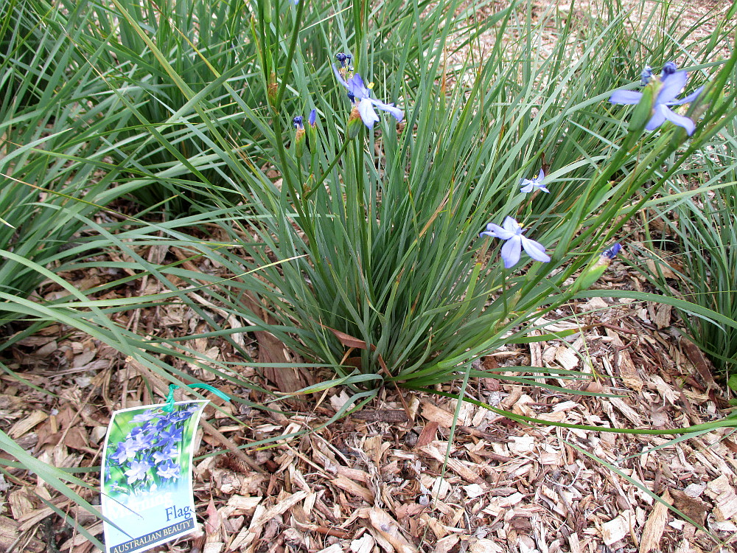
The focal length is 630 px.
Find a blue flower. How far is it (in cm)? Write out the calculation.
Position in the image: (663, 99)
Edges: (609, 99), (698, 96)
Size in pixels = sqrt((698 - 609)**2 + (99 - 96)**2) = 89 px
Physical size ~ 4.4 cm
Depth = focal length * physical size / size in pixels = 630 * 4.4 / 89 = 31.1 cm
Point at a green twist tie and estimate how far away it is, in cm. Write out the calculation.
Position in the image: (204, 386)
Edges: (166, 399), (226, 394)
Size in pixels = sqrt((226 - 166)**2 + (399 - 394)**2) = 60 px
Physical size ~ 4.4 cm
Depth = focal length * physical size / size in pixels = 630 * 4.4 / 60 = 46.2 cm
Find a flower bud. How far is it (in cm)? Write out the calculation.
Position in the image: (595, 269)
Edges: (573, 291), (619, 244)
Size in pixels = sqrt((619 - 573)**2 + (291 - 244)**2) = 66 px
Physical size ~ 3.6 cm
Depth = focal length * physical size / size in pixels = 630 * 3.6 / 66 = 34.4 cm
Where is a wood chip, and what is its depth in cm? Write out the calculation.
Position in the image: (625, 363)
Edges: (609, 328), (637, 391)
Size in pixels = sqrt((637 - 609)**2 + (391 - 328)**2) = 69 px
Physical size ~ 6.9 cm
Depth = focal length * physical size / size in pixels = 630 * 6.9 / 69 = 63.0 cm
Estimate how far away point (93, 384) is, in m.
0.56
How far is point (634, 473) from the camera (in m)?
0.55
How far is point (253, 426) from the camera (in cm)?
54.6
